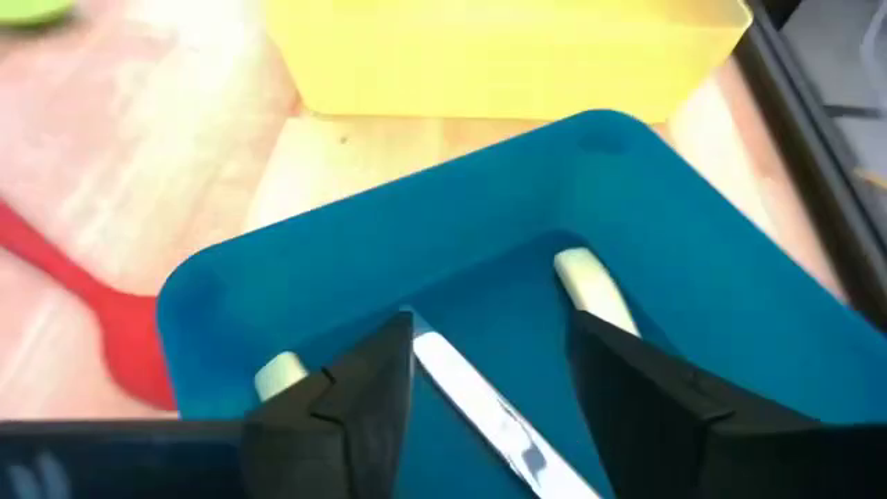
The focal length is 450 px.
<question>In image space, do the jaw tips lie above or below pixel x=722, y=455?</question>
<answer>above</answer>
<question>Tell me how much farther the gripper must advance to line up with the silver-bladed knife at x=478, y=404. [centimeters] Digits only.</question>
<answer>5.1</answer>
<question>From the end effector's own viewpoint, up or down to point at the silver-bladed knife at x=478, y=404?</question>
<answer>down</answer>
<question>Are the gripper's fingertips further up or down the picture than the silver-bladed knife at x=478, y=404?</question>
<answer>up</answer>
